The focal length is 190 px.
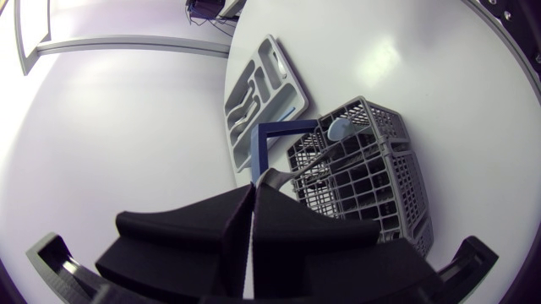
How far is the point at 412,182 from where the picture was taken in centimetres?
17.1

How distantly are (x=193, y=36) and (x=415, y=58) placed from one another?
1379 mm

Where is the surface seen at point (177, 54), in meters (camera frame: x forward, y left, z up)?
(1.087, 0.562, 0.548)

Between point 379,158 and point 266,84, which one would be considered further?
point 266,84

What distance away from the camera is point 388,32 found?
0.231 metres

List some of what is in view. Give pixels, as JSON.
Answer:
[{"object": "slim utensil", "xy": [276, 177]}]

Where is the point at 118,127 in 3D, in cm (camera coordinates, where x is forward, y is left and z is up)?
(67.5, 63.7, 4.7)

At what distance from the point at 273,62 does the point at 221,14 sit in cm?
89.2

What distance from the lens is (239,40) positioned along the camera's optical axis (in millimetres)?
781

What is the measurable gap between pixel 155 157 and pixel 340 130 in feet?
2.406

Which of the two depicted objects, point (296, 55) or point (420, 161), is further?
point (296, 55)

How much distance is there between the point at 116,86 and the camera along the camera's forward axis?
0.765m

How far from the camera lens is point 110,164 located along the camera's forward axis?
580mm

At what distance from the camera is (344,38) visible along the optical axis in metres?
0.314

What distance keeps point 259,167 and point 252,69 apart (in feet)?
1.643

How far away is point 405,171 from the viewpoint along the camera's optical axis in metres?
0.170

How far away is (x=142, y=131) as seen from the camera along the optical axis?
0.725 m

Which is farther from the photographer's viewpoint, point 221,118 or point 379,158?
point 221,118
